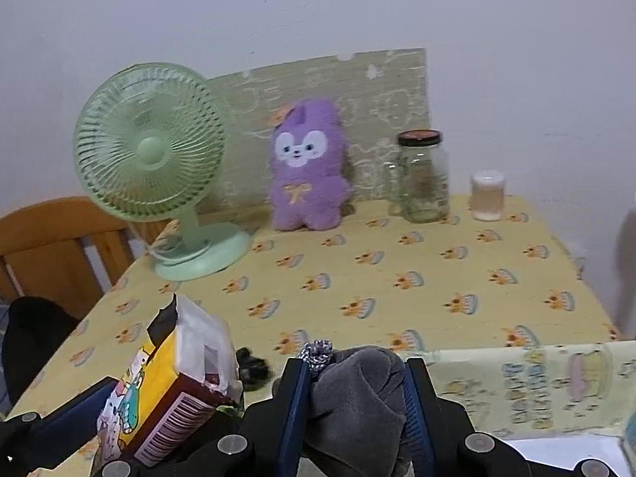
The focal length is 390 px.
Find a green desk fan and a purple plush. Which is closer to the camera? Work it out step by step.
Green desk fan: pixel (149, 131), depth: about 41.0 cm
Purple plush: pixel (310, 188), depth: about 61.4 cm
Comparison: 41.0 < 61.4
Answer: green desk fan
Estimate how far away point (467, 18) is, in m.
0.54
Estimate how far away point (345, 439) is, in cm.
11.1
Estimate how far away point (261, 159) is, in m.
0.71
